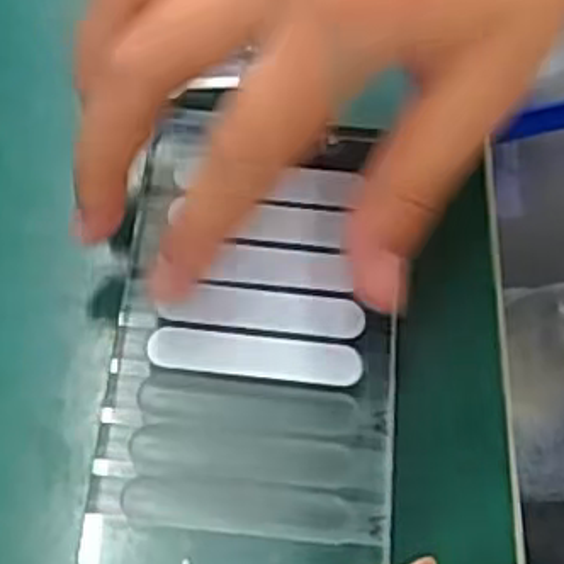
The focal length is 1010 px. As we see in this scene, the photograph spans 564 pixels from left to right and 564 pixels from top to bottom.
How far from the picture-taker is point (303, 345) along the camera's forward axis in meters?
0.249

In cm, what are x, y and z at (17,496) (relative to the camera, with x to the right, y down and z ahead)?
(-6.2, 5.1, 24.2)

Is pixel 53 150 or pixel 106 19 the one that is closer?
pixel 106 19

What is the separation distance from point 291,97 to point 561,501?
240mm

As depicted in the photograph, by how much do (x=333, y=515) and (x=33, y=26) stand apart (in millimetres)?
167

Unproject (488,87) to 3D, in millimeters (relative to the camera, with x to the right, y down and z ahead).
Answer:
(45, -42, 219)

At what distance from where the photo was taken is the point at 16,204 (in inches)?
10.80

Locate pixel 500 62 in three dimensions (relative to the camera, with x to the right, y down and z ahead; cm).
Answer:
(4.8, -4.8, 21.7)

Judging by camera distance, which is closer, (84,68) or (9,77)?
(84,68)

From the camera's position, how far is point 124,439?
0.238 m

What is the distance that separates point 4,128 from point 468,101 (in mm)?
137

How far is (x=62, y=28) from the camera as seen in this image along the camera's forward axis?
0.970 ft

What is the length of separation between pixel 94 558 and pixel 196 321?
58 millimetres

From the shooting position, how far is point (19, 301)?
0.858 ft

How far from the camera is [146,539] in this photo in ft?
0.758

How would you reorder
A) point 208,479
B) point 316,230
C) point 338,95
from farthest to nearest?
1. point 316,230
2. point 208,479
3. point 338,95

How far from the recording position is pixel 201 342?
0.811ft

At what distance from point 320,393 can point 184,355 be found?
0.111ft

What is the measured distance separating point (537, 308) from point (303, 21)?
0.293 metres

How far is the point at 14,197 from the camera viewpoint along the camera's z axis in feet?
0.902

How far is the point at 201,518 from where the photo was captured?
0.232 metres

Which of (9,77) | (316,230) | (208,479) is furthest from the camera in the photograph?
(9,77)

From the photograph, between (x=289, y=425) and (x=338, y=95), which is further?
(x=289, y=425)
